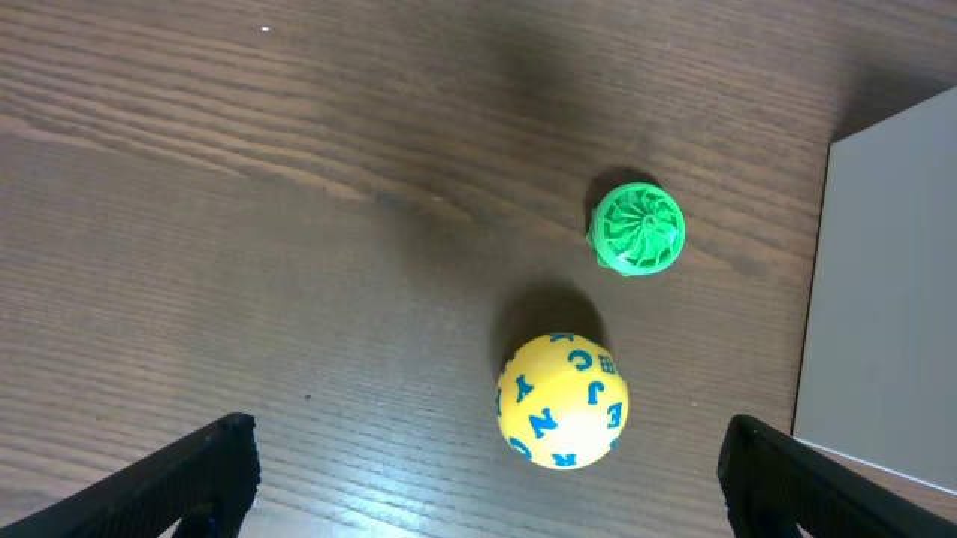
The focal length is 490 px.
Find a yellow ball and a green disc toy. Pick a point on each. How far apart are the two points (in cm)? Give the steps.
Yellow ball: pixel (562, 389), depth ≈ 21.9 cm
Green disc toy: pixel (636, 232), depth ≈ 26.4 cm
Difference across the image ≈ 8.8 cm
Depth difference = 26.4 - 21.9 = 4.5 cm
Distance = √(difference across the image² + depth difference²) = √(8.8² + 4.5²) = 9.9 cm
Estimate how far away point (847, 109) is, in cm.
31.1
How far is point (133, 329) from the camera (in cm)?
27.1
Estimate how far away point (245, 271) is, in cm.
27.8
